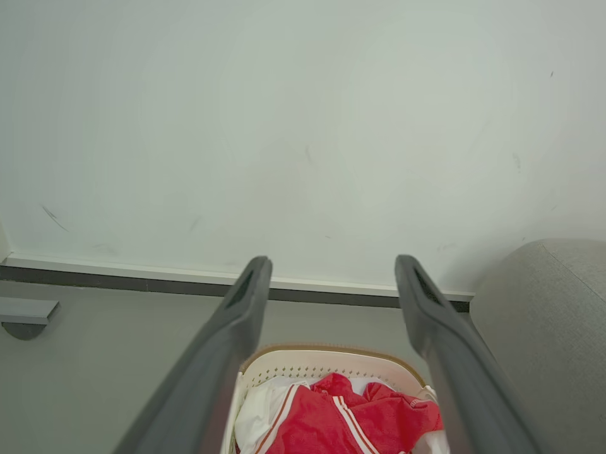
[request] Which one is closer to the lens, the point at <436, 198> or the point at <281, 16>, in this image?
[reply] The point at <281, 16>
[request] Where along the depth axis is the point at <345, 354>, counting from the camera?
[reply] 49.4 centimeters
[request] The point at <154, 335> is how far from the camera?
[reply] 63.3 centimeters
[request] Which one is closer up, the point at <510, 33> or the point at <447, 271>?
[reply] The point at <510, 33>
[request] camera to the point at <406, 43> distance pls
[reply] 50.1 centimeters
